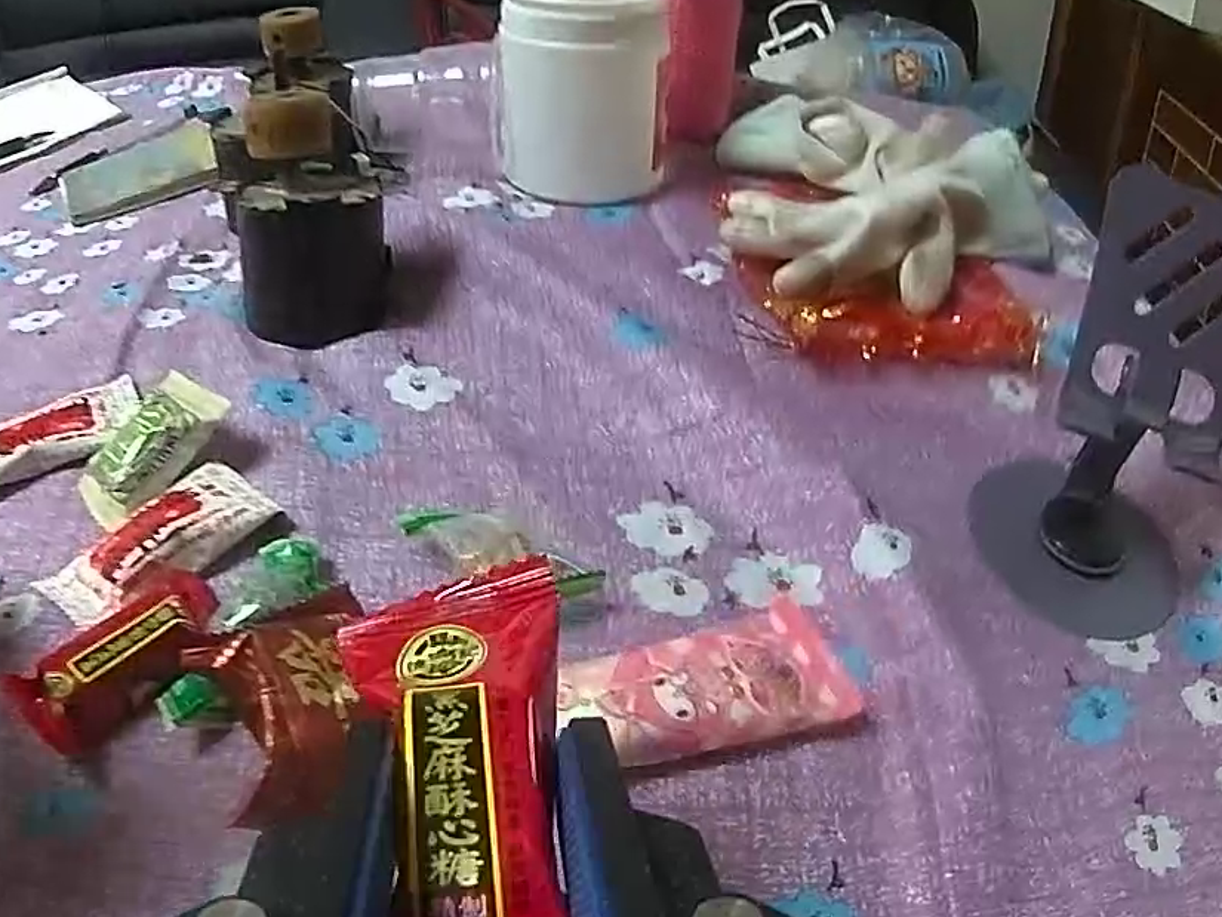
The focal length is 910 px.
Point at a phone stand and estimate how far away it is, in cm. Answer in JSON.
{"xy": [1129, 415], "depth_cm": 21.4}
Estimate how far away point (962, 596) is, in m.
0.243
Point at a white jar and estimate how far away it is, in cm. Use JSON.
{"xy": [579, 91], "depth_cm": 39.1}
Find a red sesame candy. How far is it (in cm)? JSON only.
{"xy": [480, 782], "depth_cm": 10.6}
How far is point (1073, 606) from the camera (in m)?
0.237
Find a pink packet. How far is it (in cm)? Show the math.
Pixel: (713, 683)
Opposite edges: (700, 632), (724, 753)
Size in pixels = sqrt((724 - 700)^2 + (753 - 632)^2) = 123 px
Actual size: about 3.0 cm
Distance from the camera = focal length * actual size / size in pixels = 910 * 3.0 / 123 = 22.2 cm
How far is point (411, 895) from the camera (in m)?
0.096
